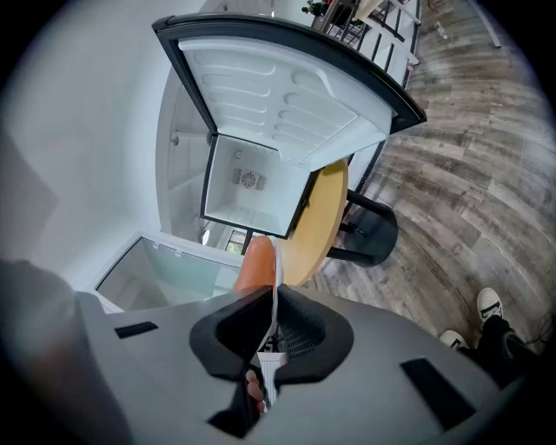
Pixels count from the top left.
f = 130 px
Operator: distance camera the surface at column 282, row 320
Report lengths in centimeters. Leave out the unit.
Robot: 9.2
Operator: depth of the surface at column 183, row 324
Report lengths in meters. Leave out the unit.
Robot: 0.045
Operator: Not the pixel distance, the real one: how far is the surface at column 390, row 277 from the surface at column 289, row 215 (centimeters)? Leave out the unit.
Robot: 82.6
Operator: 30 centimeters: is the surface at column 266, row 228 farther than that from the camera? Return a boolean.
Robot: True
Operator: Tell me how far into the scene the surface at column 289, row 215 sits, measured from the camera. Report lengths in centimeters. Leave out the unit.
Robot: 65.1
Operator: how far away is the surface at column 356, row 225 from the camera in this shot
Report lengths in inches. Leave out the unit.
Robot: 45.2
